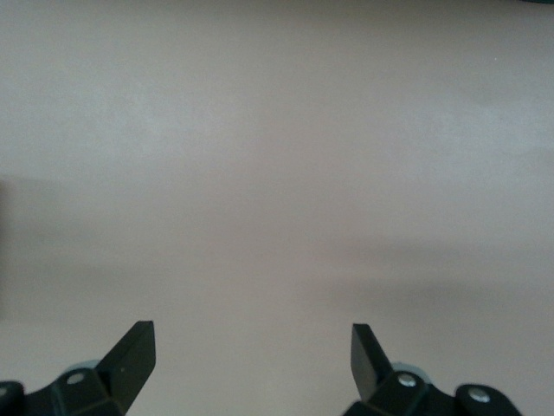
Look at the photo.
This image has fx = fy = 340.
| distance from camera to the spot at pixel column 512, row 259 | 22.0 inches |
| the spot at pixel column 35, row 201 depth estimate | 21.8 inches |
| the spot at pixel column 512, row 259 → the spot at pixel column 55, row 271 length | 30.6 inches |
